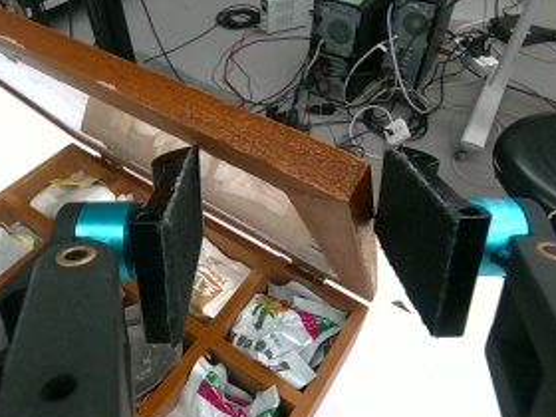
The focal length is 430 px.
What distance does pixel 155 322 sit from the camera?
0.287 feet

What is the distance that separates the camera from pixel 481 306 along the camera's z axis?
0.322 metres

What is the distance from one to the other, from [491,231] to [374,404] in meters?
0.214

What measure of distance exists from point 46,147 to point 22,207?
0.443 ft

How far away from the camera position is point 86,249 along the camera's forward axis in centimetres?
7.6

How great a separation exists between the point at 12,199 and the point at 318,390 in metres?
0.243

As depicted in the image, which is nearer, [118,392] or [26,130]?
[118,392]

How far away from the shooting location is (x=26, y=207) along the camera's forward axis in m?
0.292

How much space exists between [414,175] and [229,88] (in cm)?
164.8

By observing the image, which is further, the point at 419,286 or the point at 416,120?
the point at 416,120

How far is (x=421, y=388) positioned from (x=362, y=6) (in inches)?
51.18

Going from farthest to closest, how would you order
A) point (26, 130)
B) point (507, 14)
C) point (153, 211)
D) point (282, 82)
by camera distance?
point (507, 14)
point (282, 82)
point (26, 130)
point (153, 211)

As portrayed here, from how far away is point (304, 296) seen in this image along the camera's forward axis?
0.851 feet

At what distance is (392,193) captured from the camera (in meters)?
0.111

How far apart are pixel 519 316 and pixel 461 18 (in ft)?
7.372

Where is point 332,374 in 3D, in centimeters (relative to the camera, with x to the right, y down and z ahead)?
(2.8, 8.7, 22.8)

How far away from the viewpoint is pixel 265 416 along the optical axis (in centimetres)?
21.2

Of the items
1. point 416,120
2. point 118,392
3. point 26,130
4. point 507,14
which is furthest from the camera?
point 507,14

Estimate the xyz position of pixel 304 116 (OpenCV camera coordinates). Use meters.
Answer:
(0.094, -0.333, 1.557)

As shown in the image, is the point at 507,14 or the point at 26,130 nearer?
the point at 26,130

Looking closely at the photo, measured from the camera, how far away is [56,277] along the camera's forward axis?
6.8 centimetres

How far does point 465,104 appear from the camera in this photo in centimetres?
160.0

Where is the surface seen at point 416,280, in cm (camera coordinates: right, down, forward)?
(3.1, 1.6, 9.9)
